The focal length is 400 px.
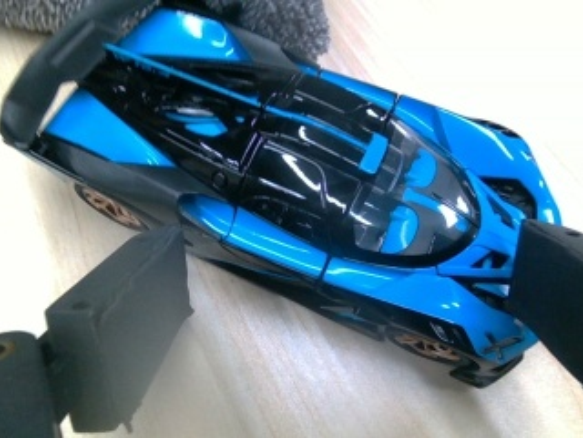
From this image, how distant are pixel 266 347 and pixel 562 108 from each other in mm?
141

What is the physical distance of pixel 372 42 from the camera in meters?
0.157

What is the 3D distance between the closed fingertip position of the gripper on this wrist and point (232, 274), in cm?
3.2

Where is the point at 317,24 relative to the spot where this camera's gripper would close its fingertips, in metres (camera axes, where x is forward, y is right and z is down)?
(0.015, -0.006, -0.071)

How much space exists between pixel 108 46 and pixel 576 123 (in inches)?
6.36

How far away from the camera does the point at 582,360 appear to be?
0.063 m

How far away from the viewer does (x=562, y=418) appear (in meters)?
0.100

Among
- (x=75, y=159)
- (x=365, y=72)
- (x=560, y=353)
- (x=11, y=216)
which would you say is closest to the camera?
(x=560, y=353)

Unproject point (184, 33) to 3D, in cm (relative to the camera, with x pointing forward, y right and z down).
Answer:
(11.3, -3.0, -5.2)

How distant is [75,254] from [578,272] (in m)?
0.121

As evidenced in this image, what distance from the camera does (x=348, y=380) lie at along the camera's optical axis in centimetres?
10.3

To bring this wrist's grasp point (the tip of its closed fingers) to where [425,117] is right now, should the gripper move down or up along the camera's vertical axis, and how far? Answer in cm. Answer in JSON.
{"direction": "up", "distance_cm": 3.7}

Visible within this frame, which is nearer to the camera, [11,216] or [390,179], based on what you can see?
[390,179]

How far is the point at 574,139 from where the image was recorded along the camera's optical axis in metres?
0.141

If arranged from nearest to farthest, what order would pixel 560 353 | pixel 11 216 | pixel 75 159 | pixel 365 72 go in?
pixel 560 353 < pixel 75 159 < pixel 11 216 < pixel 365 72

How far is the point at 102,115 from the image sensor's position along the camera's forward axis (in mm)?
101

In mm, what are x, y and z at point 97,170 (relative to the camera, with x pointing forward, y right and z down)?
(96, -46, -11)

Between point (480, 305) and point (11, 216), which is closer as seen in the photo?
point (480, 305)

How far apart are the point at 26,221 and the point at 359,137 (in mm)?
98

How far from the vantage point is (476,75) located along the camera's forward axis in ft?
0.499

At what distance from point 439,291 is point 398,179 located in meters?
0.028

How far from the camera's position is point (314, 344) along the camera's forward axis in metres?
0.106

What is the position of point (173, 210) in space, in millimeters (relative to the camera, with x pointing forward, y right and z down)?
(96, -28, -2)

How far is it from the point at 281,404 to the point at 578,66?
174 millimetres

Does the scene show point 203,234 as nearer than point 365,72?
Yes

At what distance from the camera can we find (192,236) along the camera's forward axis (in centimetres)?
9.8

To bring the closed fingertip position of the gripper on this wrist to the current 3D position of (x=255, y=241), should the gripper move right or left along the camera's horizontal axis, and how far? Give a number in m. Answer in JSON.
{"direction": "left", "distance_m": 0.023}
